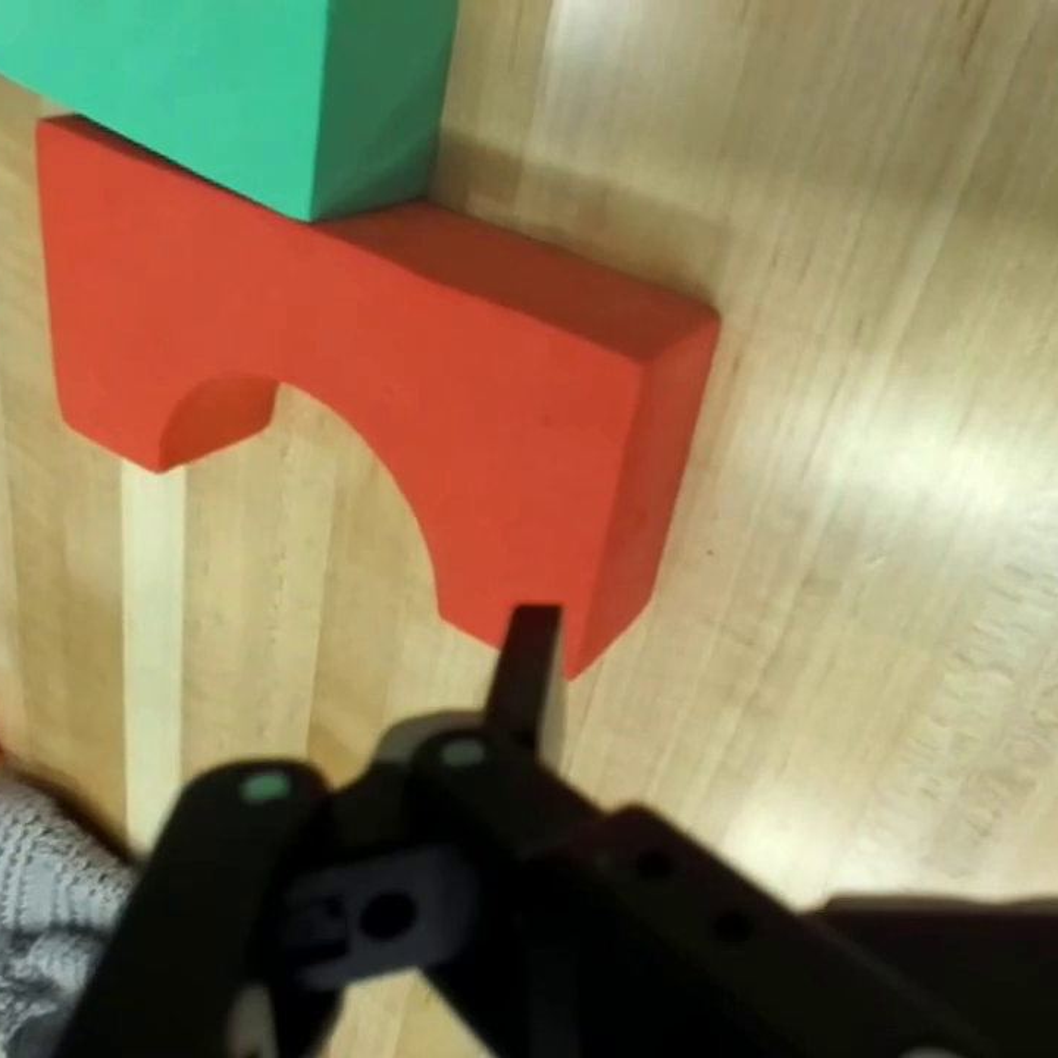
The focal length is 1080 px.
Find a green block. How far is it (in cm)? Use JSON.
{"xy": [281, 93], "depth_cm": 19.5}
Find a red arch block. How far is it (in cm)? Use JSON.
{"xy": [509, 365], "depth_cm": 19.6}
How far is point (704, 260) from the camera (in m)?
0.210
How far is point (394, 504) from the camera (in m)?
0.276
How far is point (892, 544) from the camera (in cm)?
21.6
